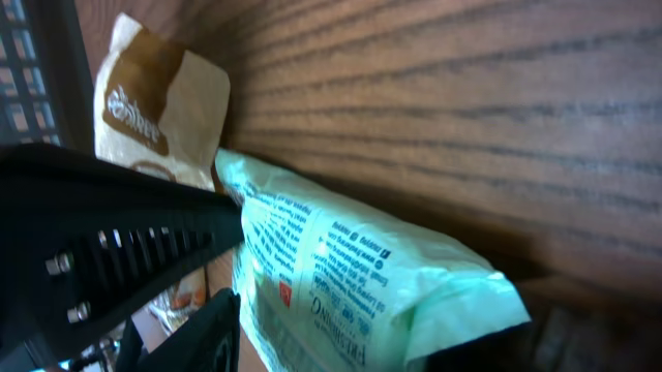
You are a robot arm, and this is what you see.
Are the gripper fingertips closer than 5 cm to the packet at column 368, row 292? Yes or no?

Yes.

